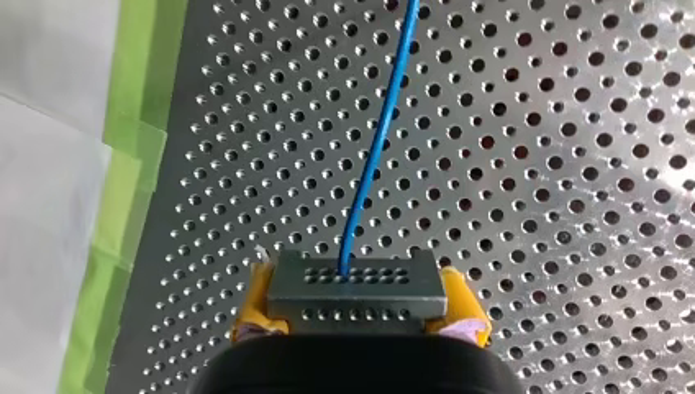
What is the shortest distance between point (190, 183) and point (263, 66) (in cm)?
9.9

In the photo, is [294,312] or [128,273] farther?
[128,273]

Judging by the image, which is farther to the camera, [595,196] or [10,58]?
[10,58]

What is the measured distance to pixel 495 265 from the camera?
0.315 m

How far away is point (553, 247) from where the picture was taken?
0.980 feet

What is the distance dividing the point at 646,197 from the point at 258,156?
0.240 metres

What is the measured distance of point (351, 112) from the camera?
1.035 feet

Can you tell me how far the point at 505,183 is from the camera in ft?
0.992

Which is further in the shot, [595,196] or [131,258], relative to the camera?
[131,258]

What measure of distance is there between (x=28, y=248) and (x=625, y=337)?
1.490ft

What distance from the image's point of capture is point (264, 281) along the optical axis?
12.6 cm

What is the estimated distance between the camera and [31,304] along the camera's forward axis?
1.398 feet

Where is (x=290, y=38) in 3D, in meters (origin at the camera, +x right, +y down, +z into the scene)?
(-0.038, -0.110, 0.317)

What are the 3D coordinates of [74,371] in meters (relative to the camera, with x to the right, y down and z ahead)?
(-0.233, 0.136, 0.419)

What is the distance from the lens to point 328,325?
11.6 cm

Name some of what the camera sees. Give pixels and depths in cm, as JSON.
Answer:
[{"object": "perforated metal table", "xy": [576, 164], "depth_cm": 28.7}]

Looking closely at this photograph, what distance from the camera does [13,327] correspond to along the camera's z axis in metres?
0.439

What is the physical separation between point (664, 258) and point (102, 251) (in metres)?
0.388
